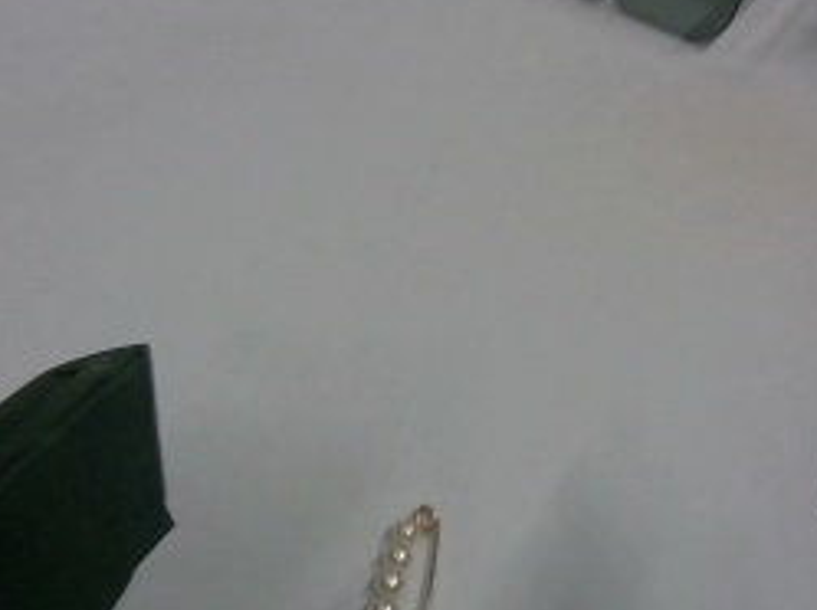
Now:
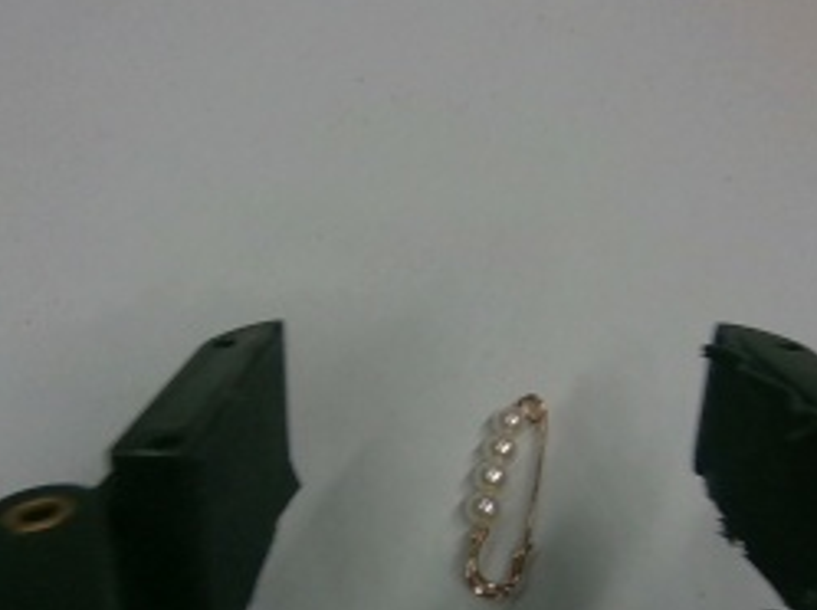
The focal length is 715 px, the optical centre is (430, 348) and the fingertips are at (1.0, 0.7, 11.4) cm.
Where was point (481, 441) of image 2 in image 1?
[381, 550]
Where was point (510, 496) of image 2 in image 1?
[406, 599]
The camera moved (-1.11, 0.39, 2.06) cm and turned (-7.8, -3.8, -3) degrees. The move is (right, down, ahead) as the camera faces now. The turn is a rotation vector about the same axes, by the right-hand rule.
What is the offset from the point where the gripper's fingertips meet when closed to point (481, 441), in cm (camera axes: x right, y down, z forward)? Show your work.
Match in image 1: (381, 550)
Lens distortion: small
With the camera's turn undone = (381, 550) rotated by (7.8, 3.8, 3) degrees = (422, 446)
Shift in x = 422 - 481 = -59 px
Pixels from centre = 422 - 430 = -8 px
Depth = (focal length * move right - pixels from centre * move ahead) / shift = (715 * (-1.11) - (-8) * 2.06) / (-59) = (-793.65 - (-16.48)) / (-59) = -777.17 / (-59) = 13.2 cm
Right of the camera = (x - centre x) * depth / focal length = (481 - 430) * 13.2 / 715 = 0.9 cm
Down from the camera = (y - centre y) * depth / focal length = (441 - 348) * 13.2 / 715 = 1.7 cm
Offset = (right, down, depth) - fingertips = (0.9, 1.7, 13.2) - (1.0, 0.7, 11.4) = (-0.1, 1.0, 1.8) cm
If I closed now, would that point be between the fingertips? maybe
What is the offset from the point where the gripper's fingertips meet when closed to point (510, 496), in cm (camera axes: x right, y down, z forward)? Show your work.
Match in image 1: (406, 599)
Lens distortion: small
With the camera's turn undone = (406, 599) rotated by (7.8, 3.8, 3) degrees = (443, 494)
Shift in x = 443 - 510 = -67 px
Pixels from centre = 443 - 430 = 13 px
Depth = (focal length * move right - pixels from centre * move ahead) / shift = (715 * (-1.11) - 13 * 2.06) / (-67) = (-793.65 - 26.78) / (-67) = -820.43 / (-67) = 12.2 cm
Right of the camera = (x - centre x) * depth / focal length = (510 - 430) * 12.2 / 715 = 1.4 cm
Down from the camera = (y - centre y) * depth / focal length = (496 - 348) * 12.2 / 715 = 2.5 cm
Offset = (right, down, depth) - fingertips = (1.4, 2.5, 12.2) - (1.0, 0.7, 11.4) = (0.4, 1.8, 0.8) cm
If I closed now, would that point be between the fingertips? no
